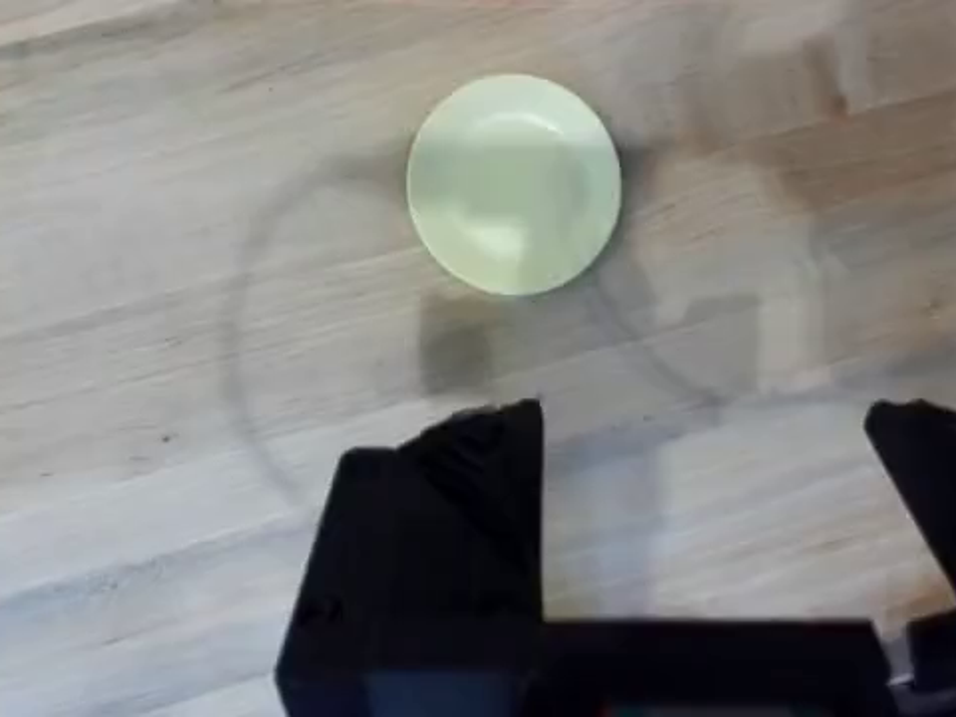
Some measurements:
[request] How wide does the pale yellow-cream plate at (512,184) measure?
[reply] 0.116m.
